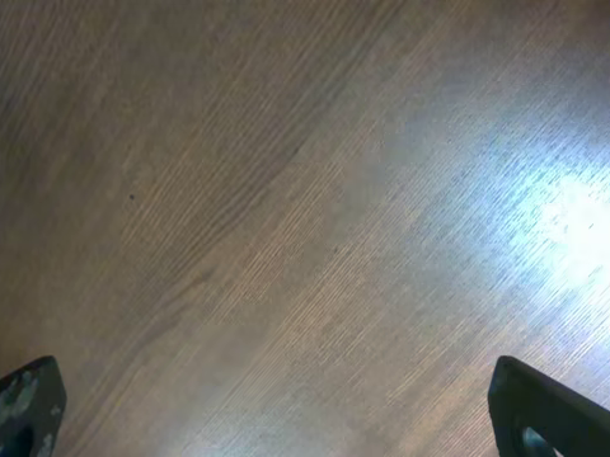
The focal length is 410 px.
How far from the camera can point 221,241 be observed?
0.31 m

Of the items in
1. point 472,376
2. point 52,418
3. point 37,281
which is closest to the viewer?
point 52,418

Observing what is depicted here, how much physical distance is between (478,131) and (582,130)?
0.07 meters

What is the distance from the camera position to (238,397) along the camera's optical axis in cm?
34.7

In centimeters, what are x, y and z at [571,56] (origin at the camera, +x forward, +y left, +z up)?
(28.6, -17.9, 11.6)

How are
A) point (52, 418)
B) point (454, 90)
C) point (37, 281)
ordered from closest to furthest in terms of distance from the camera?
point (52, 418) < point (454, 90) < point (37, 281)

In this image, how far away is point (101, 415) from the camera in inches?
13.66

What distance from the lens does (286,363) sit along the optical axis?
0.34 metres

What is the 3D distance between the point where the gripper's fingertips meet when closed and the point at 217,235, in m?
0.22

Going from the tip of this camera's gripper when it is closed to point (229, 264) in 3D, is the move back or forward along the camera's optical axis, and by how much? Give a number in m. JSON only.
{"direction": "forward", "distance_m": 0.220}

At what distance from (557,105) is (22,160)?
383mm

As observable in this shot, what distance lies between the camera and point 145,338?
0.33 metres

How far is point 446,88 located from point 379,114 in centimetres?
4.9

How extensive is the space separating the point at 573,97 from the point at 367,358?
0.24 metres

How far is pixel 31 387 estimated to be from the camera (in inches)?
3.10

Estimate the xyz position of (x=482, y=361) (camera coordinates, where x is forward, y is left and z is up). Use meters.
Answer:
(0.346, -0.144, -0.109)

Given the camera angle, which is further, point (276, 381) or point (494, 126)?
point (276, 381)

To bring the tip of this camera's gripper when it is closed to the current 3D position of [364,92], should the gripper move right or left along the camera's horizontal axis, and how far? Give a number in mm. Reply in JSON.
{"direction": "right", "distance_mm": 46}

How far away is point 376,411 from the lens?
1.167 feet

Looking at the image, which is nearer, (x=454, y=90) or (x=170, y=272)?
(x=454, y=90)

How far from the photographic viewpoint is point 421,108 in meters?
0.29

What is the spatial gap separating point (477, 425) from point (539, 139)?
0.24 m

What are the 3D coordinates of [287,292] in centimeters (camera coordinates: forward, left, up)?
(32.3, 1.4, -5.0)

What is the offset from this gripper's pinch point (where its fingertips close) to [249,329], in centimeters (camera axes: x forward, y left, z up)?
(23.6, 3.9, -4.7)

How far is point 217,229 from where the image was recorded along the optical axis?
307 millimetres

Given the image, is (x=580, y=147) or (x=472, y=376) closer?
(x=580, y=147)

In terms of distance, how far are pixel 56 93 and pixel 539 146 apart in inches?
13.49
